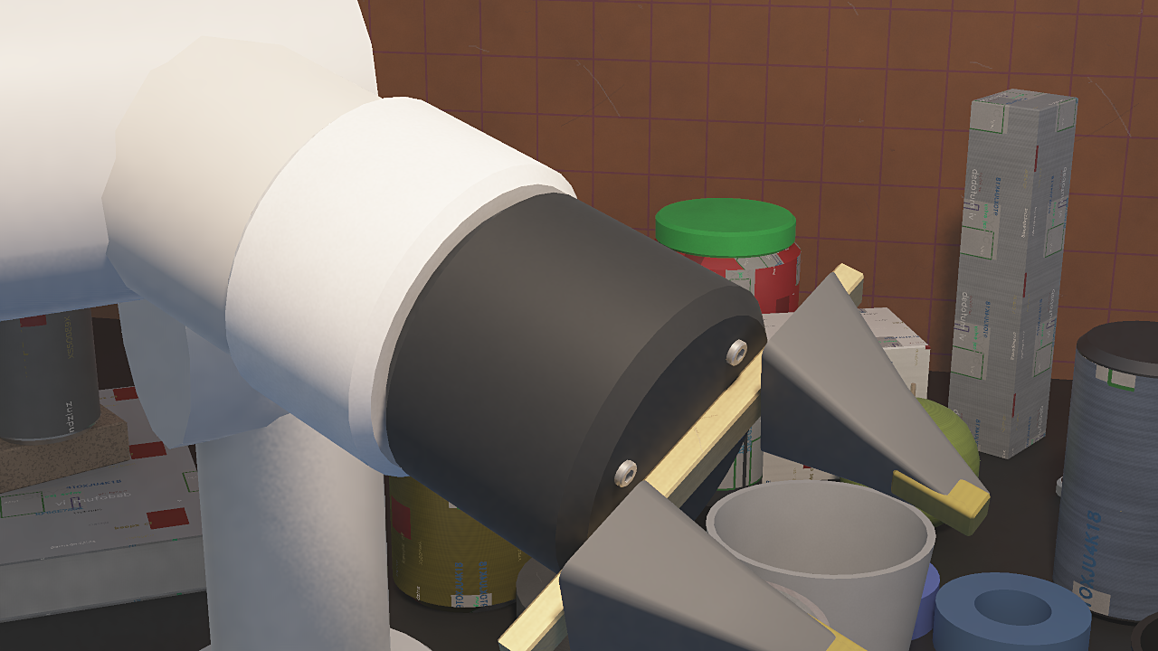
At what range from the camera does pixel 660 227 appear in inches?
37.19

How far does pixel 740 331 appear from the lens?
31.5cm

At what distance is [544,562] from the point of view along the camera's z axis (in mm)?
315

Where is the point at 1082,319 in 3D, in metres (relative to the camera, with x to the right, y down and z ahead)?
(0.335, -0.004, 1.121)

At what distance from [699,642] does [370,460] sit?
0.082 metres

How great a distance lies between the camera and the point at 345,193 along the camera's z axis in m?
0.321

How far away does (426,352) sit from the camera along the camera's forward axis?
30.9 centimetres

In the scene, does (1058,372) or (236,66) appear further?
(1058,372)

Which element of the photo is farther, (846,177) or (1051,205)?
(846,177)

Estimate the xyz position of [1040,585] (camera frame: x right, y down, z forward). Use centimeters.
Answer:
(20.1, 11.3, 73.2)

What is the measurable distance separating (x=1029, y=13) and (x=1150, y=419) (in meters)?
0.435

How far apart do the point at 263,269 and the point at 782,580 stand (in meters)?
0.314

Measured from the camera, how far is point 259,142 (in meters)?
0.336

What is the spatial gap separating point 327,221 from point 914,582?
0.347 m

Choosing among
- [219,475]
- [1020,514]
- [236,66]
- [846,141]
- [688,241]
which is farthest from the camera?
[846,141]

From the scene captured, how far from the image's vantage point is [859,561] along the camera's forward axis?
0.662 metres

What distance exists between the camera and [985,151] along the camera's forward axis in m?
0.874

